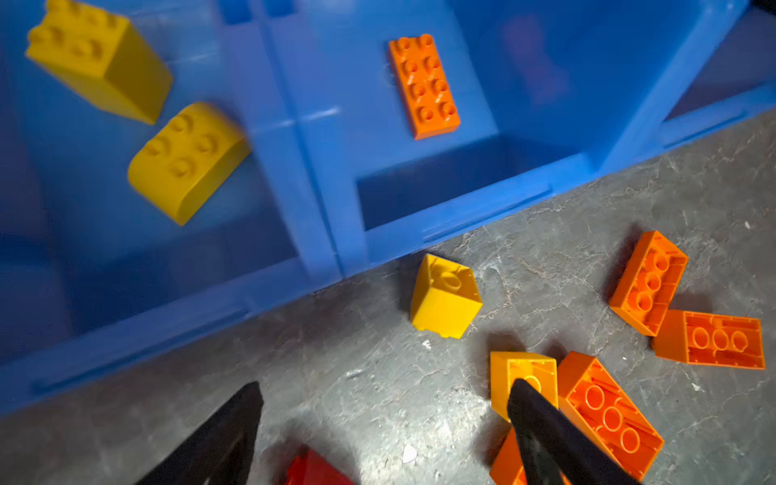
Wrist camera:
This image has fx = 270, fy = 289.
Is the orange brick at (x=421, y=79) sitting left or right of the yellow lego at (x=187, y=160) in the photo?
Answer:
Right.
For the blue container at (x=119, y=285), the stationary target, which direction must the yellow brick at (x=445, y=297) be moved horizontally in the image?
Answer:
Left.
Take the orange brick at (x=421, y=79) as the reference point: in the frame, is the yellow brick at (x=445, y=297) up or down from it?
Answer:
Down.
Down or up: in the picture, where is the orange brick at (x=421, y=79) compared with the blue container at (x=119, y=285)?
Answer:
Up.
